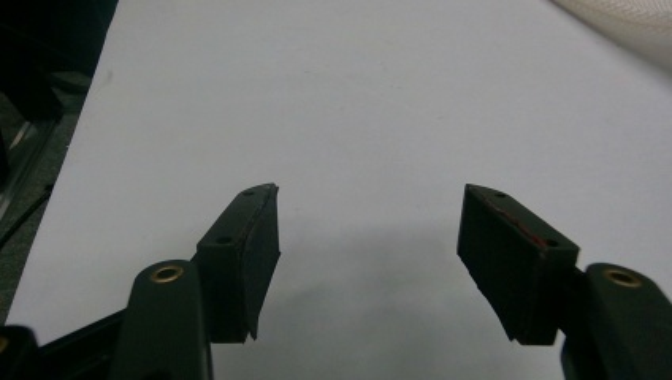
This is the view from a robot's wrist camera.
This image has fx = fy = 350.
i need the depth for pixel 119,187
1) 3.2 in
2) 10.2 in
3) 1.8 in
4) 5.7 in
4

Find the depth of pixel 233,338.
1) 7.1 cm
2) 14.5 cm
1

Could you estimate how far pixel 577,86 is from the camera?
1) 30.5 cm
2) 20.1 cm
2

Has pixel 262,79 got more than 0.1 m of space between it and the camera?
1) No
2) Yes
2

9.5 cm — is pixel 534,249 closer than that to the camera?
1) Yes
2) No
1

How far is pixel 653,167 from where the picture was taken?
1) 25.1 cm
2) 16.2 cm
2

